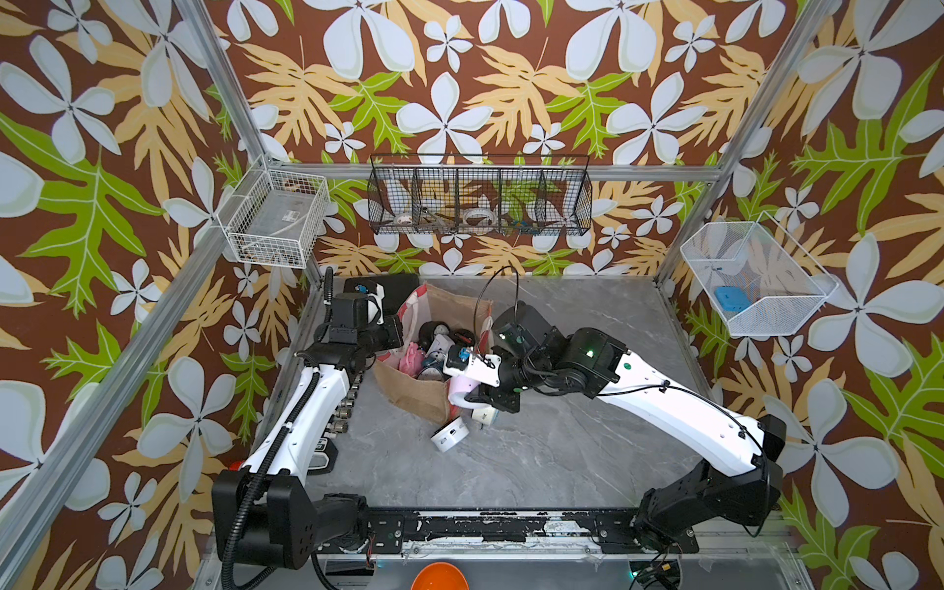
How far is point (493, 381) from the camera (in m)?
0.570
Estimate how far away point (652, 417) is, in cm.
45.1
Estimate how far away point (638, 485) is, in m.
0.825
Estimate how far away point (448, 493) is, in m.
0.814
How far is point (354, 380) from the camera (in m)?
0.595
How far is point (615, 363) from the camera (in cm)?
45.6
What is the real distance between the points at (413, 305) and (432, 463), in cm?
37.7
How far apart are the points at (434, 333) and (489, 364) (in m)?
0.422
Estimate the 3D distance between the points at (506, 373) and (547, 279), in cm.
73.3
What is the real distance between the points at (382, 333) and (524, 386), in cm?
31.7
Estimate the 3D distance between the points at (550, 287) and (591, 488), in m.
0.619
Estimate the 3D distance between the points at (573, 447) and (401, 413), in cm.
43.5
